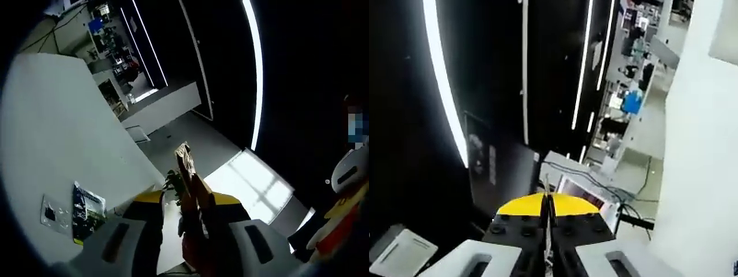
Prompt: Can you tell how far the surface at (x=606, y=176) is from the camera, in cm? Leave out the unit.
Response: 375

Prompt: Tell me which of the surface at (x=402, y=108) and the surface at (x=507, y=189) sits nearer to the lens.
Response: surface at (x=507, y=189)

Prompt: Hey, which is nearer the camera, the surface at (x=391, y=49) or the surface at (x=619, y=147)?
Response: surface at (x=391, y=49)

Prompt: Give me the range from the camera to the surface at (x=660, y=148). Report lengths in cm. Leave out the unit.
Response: 267

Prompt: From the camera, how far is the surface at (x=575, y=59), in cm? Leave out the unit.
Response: 451

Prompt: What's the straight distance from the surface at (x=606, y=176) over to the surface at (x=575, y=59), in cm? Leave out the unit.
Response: 285

